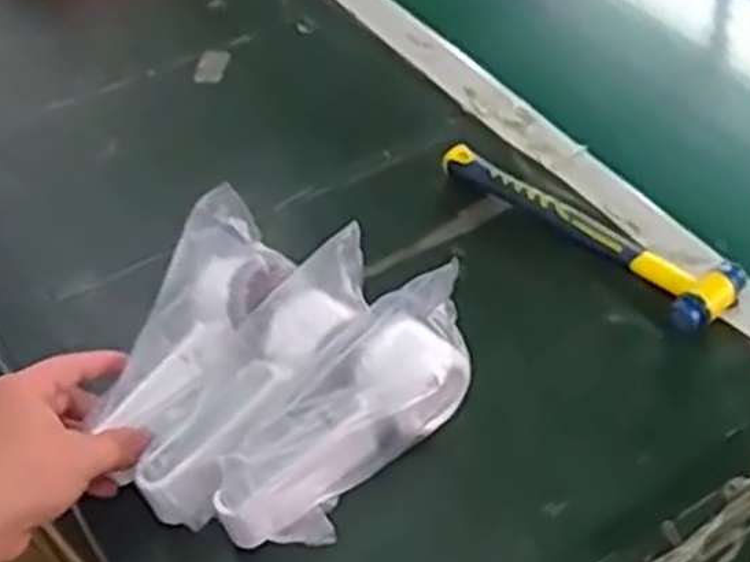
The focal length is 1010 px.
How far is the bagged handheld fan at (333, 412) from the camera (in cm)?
58.4
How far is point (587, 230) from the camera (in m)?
0.696
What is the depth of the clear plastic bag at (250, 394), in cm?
57.9
